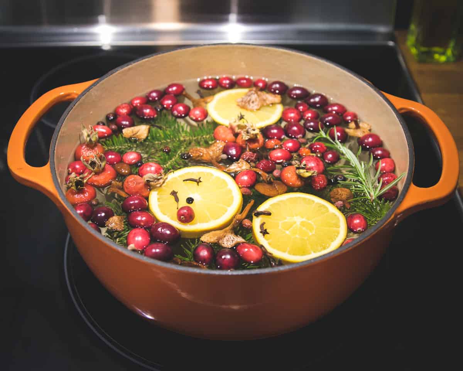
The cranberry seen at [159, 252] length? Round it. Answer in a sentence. It's 2 centimetres long.
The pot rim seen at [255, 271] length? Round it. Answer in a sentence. It's 23 centimetres long.
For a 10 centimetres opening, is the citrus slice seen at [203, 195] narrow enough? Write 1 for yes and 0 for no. 1
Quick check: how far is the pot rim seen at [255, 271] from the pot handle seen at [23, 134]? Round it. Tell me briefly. Roughly 20 centimetres in a straight line.
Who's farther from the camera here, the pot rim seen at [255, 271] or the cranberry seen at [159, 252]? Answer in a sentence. It's the cranberry.
